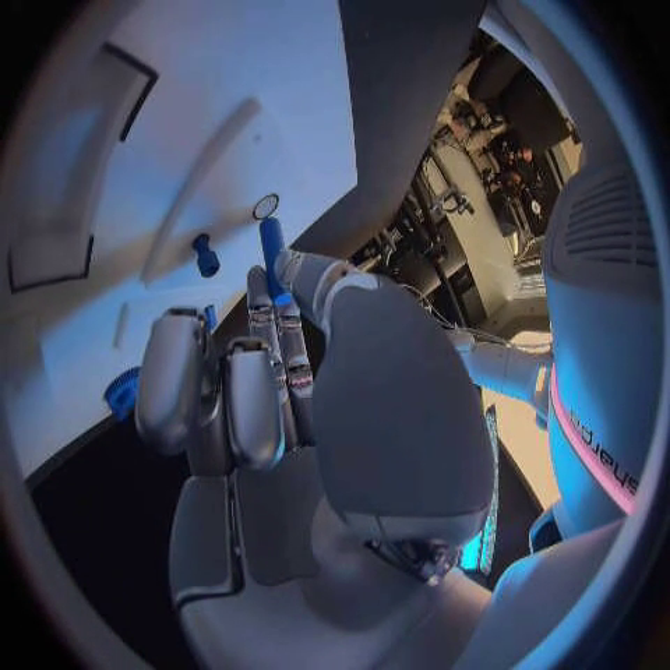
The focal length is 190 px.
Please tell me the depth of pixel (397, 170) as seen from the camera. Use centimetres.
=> 23.3 centimeters or so.
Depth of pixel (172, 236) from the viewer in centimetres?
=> Approximately 7.6 centimeters.
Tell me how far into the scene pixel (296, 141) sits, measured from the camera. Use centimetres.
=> 9.2 centimeters or so.
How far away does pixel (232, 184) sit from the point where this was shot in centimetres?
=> Pixel (232, 184) sits about 8.4 centimeters away.
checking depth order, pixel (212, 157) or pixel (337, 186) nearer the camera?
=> That would be pixel (212, 157).
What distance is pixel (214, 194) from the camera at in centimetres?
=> About 7.9 centimeters.
